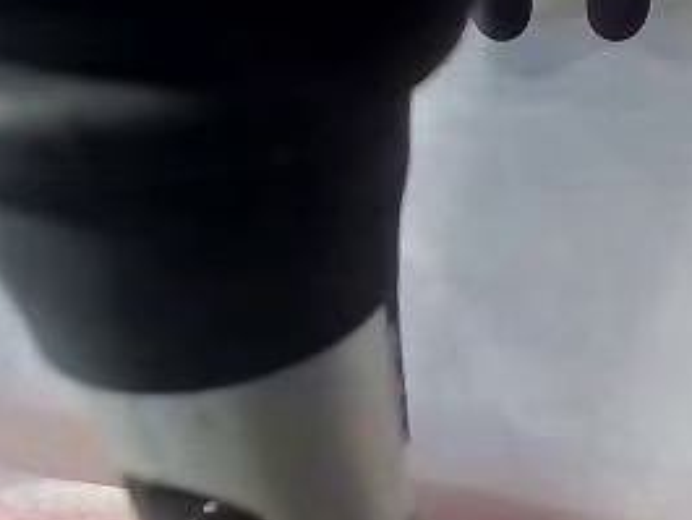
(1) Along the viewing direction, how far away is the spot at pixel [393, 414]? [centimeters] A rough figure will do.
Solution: Approximately 7 cm.
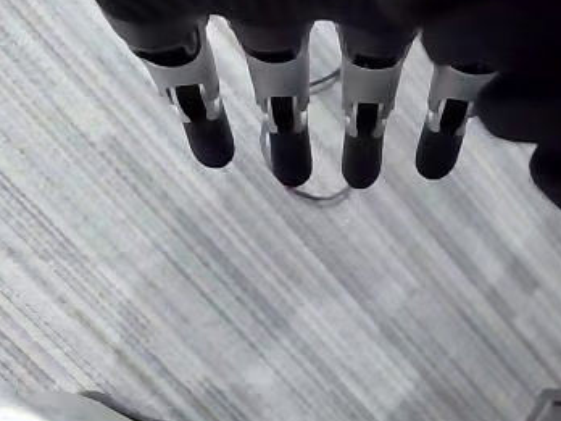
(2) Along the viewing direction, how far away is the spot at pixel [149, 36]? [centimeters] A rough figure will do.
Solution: Approximately 10 cm.
